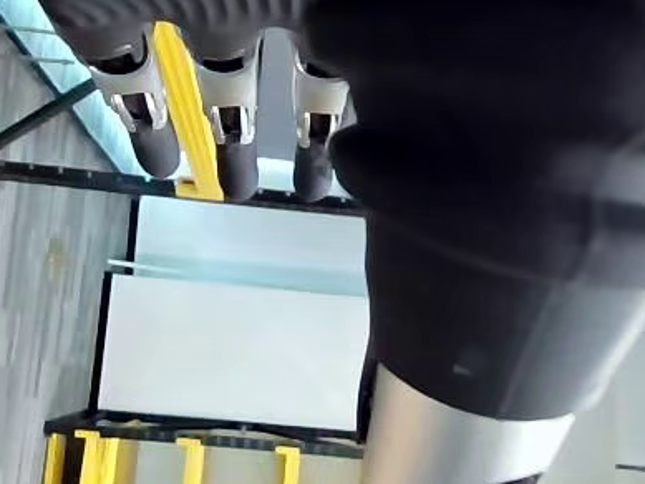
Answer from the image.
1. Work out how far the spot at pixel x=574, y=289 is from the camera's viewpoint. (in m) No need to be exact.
0.07 metres.
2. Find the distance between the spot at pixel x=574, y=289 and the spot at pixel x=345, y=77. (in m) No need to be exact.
0.05 metres.
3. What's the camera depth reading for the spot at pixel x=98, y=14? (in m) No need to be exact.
0.11 metres.
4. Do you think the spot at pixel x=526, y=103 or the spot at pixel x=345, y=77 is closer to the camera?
The spot at pixel x=526, y=103.
